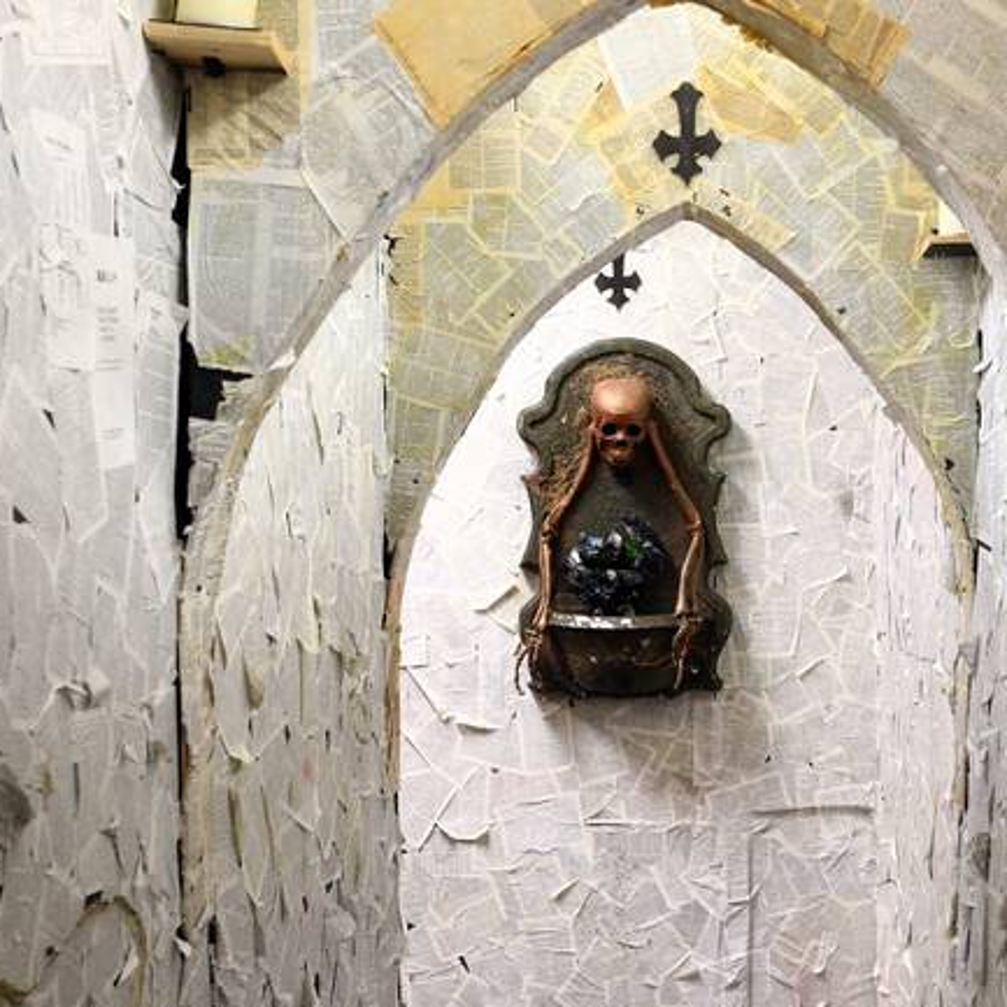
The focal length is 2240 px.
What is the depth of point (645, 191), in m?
4.470
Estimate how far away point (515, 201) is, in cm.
447.2
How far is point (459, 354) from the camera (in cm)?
451.6
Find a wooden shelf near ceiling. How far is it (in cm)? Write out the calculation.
Location: (219, 47)
Edges: (145, 36), (294, 61)
Size in the image = sqrt((294 - 145)^2 + (61 - 36)^2) = 151 px
Actual size ≈ 22.9 cm
Depth = focal length * actual size / size in the image = 2240 * 22.9 / 151 = 339.7 cm
